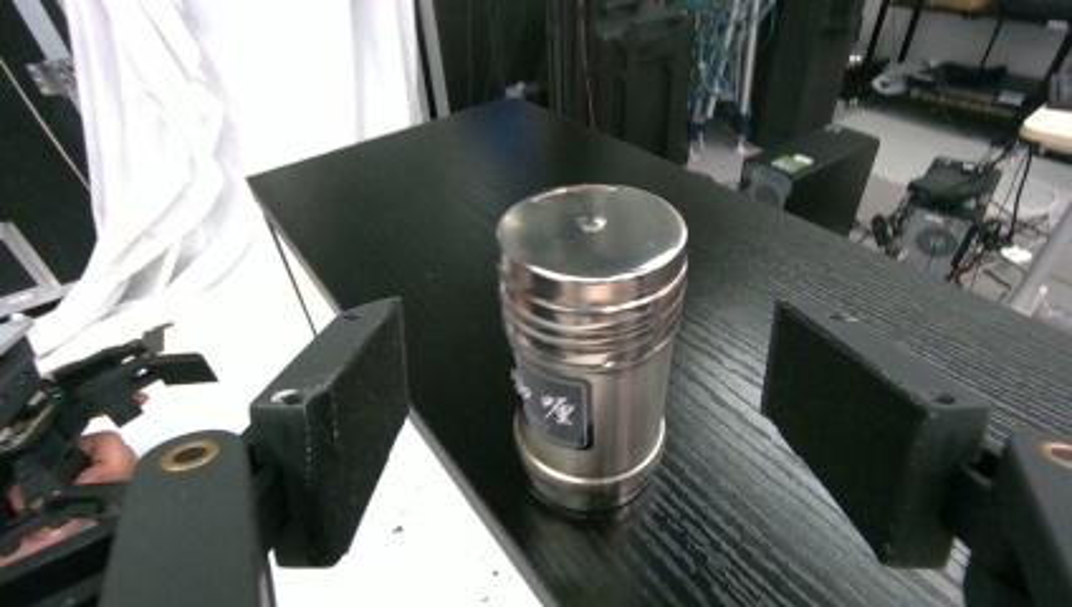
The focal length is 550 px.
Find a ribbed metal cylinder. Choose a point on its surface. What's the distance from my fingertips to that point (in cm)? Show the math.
Where the fingertips would meet: pixel (579, 334), depth ≈ 11.2 cm
Ribbed metal cylinder: pixel (590, 342), depth ≈ 11.3 cm
Ahead = object depth − fingertip depth = 11.3 − 11.2 = 0.1 cm
Right of the fingertips ≈ 0.2 cm
Down from the fingertips ≈ 0.2 cm
Total distance = √(ahead² + right² + down²) = √(0.1² + 0.2² + 0.2²) = 0.3 cm
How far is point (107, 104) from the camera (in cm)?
140.9
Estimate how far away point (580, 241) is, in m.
0.115
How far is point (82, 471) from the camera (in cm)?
36.0
